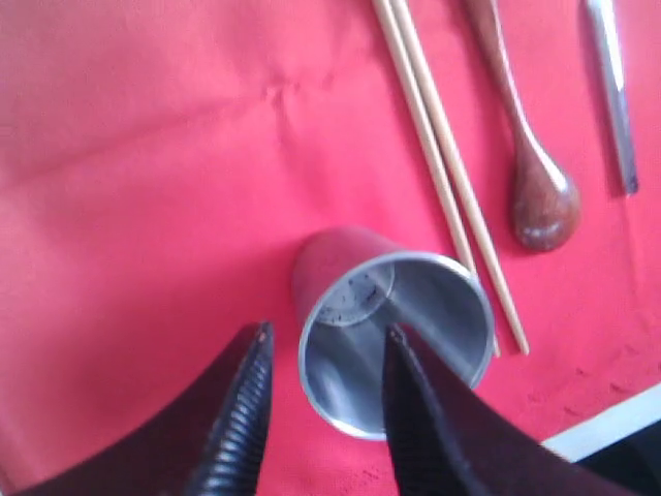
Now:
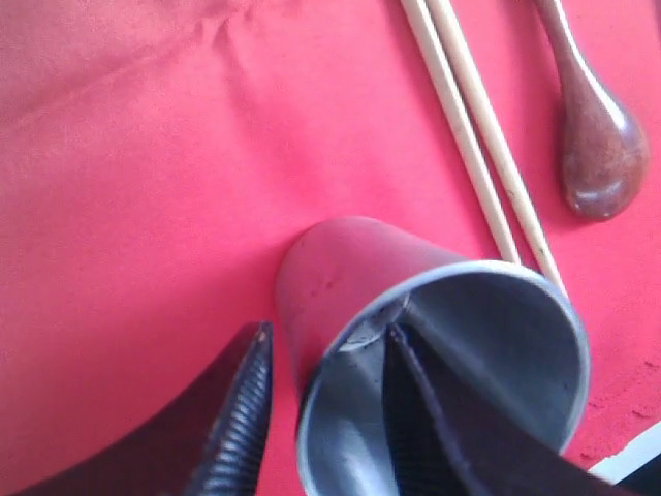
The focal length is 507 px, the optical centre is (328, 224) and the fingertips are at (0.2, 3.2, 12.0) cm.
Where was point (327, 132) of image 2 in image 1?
[342, 167]
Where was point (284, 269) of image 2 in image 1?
[300, 258]
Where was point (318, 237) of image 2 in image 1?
[327, 236]
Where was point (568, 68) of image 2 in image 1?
[520, 139]
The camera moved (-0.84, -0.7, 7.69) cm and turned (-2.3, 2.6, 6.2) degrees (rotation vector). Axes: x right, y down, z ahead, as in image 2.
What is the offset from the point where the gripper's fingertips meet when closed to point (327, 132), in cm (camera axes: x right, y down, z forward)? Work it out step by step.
Same point in image 1: (342, 167)
Lens distortion: small, but the point shifts too little to triangulate reliably
Depth ≈ 17.8 cm
Right of the camera = (x - centre x) * depth / focal length = (327 - 328) * 17.8 / 507 = 0.0 cm
Down from the camera = (y - centre y) * depth / focal length = (132 - 224) * 17.8 / 507 = -3.2 cm
From the fingertips = (right, down, depth) - fingertips = (0.0, -3.2, 17.8) - (0.2, 3.2, 12.0) = (-0.2, -6.4, 5.8) cm
Is that point where the fingertips would close? no
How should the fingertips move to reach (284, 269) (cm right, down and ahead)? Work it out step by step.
Same point in image 1: (300, 258)
Lens distortion: small
Corrected for the turn = (300, 258) rotated by (2.3, -2.6, -6.2) degrees = (280, 242)
Shift in y = 242 - 269 = -27 px
Pixels from centre = 242 - 224 = 18 px
Depth = (focal length * move down - pixels from centre * move ahead) / shift = (507 * (-0.7) - 18 * 7.69) / (-27) = (-354.9 - 138.42) / (-27) = -493.32 / (-27) = 18.3 cm
Right of the camera = (x - centre x) * depth / focal length = (284 - 328) * 18.3 / 507 = -1.6 cm
Down from the camera = (y - centre y) * depth / focal length = (269 - 224) * 18.3 / 507 = 1.6 cm
From the fingertips = (right, down, depth) - fingertips = (-1.6, 1.6, 18.3) - (0.2, 3.2, 12.0) = (-1.8, -1.6, 6.3) cm
Is that point where the fingertips would close? no
